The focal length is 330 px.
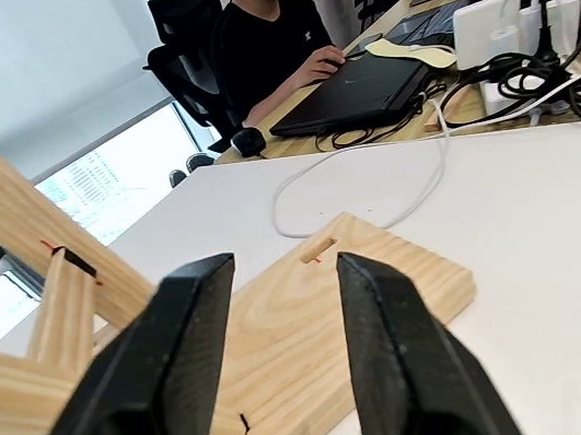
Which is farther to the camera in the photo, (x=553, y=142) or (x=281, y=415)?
(x=553, y=142)

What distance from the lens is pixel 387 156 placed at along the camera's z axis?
1.410ft

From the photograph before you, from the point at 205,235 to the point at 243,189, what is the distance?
107 millimetres

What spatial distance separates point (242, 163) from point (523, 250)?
1.518 feet

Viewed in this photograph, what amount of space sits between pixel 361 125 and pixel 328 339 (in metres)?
0.410

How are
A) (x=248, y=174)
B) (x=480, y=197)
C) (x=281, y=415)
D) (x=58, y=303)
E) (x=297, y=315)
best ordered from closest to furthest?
(x=58, y=303)
(x=281, y=415)
(x=297, y=315)
(x=480, y=197)
(x=248, y=174)

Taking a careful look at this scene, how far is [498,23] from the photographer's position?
0.450 meters

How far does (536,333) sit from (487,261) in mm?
65

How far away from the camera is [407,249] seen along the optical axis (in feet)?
0.829

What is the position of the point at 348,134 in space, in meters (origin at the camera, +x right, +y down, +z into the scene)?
(0.093, -0.132, 0.548)

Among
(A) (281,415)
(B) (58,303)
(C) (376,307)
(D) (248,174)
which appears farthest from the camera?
(D) (248,174)

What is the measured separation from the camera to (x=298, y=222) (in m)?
0.390

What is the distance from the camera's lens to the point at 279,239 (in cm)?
37.6

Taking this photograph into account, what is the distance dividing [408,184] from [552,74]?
0.177 metres

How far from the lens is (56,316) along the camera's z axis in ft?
0.425

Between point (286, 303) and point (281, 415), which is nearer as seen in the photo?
point (281, 415)

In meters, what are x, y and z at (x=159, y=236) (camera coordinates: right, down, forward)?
(-0.201, 0.030, 0.504)

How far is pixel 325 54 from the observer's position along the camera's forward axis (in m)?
0.868

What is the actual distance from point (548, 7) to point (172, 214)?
1.863 ft

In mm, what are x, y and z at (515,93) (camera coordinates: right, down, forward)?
(244, -134, 376)

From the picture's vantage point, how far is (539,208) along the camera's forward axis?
10.74 inches

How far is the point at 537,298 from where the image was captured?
21.4 cm
